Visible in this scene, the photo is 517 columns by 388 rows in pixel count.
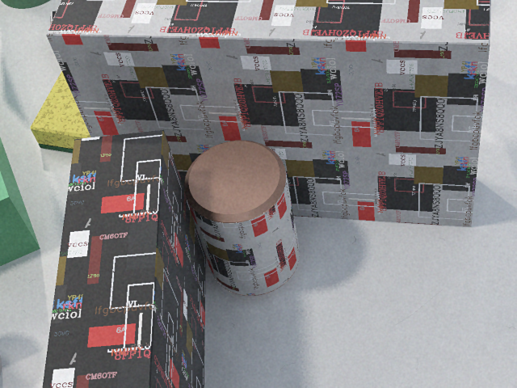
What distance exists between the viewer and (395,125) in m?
0.63

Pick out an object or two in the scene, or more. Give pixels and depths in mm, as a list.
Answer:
- can (244,216): 619 mm

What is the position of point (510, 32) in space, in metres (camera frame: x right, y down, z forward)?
(0.236, -0.151, 0.837)

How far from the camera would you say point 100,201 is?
57.6cm

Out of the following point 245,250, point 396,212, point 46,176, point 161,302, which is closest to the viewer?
point 161,302

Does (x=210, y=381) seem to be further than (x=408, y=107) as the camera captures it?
Yes

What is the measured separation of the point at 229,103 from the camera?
2.104 ft

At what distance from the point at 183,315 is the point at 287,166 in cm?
15.1

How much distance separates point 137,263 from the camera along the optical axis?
543 millimetres

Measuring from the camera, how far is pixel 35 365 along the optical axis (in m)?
0.69

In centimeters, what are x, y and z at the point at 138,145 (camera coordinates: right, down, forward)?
(-8.0, -3.2, 60.0)

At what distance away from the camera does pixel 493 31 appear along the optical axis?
0.84 metres

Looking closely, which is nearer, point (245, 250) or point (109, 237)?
point (109, 237)

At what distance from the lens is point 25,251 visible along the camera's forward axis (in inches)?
29.74

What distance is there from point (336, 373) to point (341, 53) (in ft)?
0.77

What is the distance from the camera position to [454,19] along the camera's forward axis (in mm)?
571

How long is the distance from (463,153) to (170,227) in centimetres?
21.7

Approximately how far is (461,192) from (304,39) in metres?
0.19
